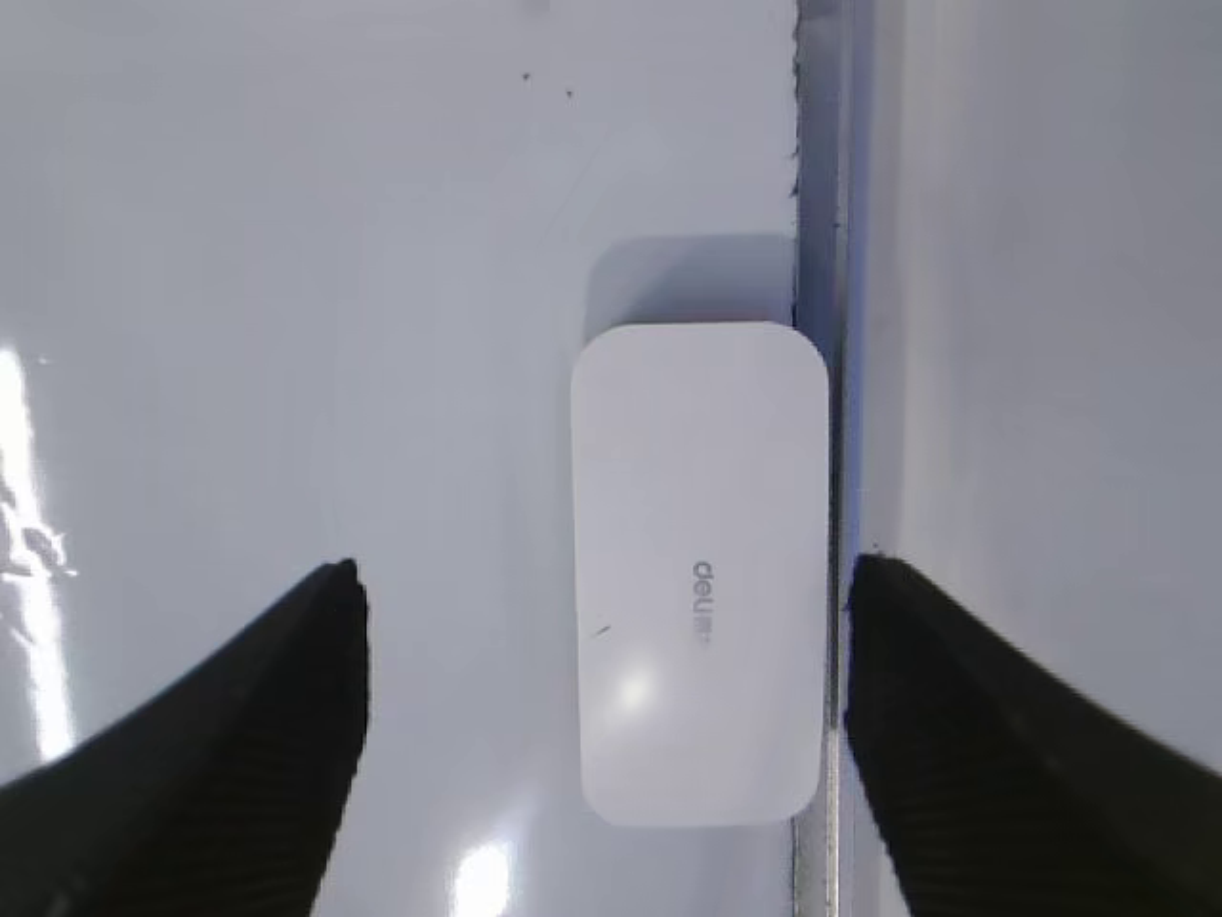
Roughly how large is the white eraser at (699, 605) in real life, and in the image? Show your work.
Physical span ≈ 13.1 cm
Edge pixels: (699, 325), (699, 824)
Span in pixels = 824 − 325 = 499 px
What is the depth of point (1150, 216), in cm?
24.7
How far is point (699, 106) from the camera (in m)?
0.23
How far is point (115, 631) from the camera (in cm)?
26.1
